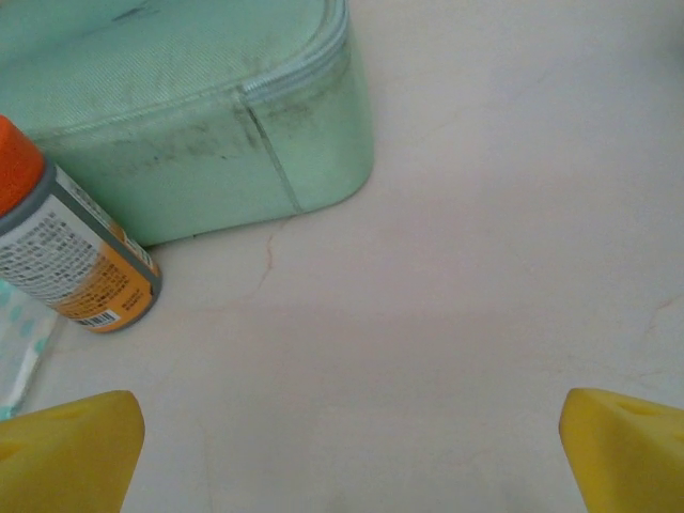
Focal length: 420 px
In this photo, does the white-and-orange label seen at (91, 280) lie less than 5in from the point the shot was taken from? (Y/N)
N.

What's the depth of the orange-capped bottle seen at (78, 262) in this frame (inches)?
7.5

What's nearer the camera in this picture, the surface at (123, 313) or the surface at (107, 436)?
surface at (107, 436)

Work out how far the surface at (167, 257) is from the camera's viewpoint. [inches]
10.0

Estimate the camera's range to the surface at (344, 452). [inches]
6.7

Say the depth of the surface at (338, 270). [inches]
8.7

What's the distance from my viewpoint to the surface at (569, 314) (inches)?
7.1

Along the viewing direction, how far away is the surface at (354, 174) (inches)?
9.4

